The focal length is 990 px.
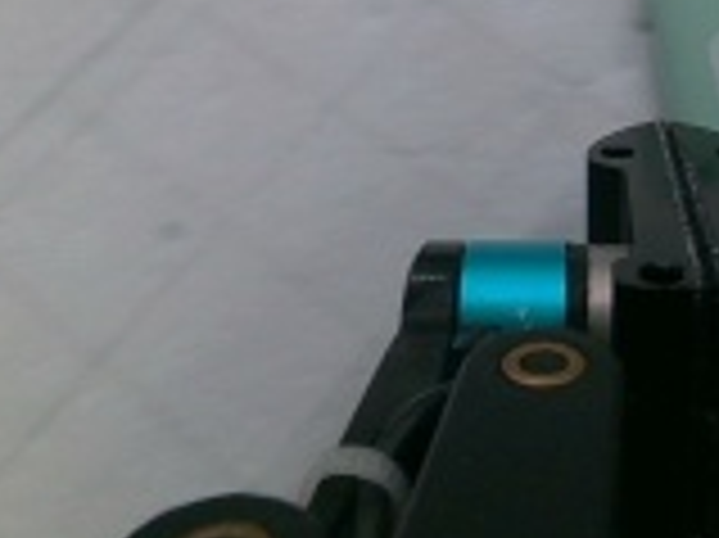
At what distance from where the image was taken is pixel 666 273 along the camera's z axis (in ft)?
0.247

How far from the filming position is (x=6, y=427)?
0.120 metres

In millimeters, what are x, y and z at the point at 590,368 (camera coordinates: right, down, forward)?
(16, 7, 67)

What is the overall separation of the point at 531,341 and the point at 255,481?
5.0 cm

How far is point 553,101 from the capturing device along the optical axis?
4.71 inches

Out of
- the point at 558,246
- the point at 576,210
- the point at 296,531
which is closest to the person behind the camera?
the point at 296,531

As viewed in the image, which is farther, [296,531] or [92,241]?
[92,241]

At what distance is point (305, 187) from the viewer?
0.123 metres

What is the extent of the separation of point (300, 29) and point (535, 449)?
8.4 cm

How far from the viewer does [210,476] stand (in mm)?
113

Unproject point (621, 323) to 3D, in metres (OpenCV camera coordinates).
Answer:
(0.020, 0.004, 0.075)

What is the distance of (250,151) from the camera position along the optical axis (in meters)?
0.126

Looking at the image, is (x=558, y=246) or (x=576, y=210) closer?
(x=558, y=246)

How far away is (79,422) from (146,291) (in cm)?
1.6

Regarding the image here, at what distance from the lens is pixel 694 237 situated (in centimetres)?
7.9

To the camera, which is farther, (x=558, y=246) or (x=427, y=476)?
(x=558, y=246)

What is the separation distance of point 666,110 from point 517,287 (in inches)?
1.72

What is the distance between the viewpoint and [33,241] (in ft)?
0.420

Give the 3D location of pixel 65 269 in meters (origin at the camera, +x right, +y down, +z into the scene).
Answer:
(-0.033, 0.000, 0.126)

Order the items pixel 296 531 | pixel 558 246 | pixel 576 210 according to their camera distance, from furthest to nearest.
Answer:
pixel 576 210 → pixel 558 246 → pixel 296 531

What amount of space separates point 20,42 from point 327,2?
41mm

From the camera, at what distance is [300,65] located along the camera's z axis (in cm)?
12.9

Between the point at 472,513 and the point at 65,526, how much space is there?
69mm
